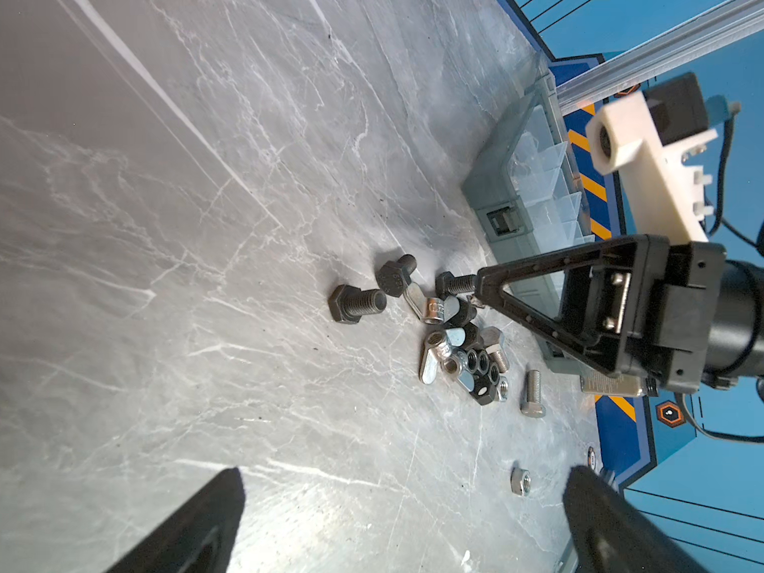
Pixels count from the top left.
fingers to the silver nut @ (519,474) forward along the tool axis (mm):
182
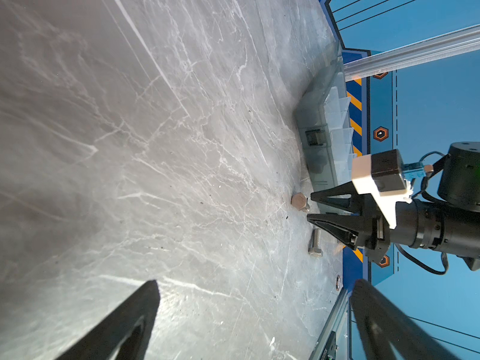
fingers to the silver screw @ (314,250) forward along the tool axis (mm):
226
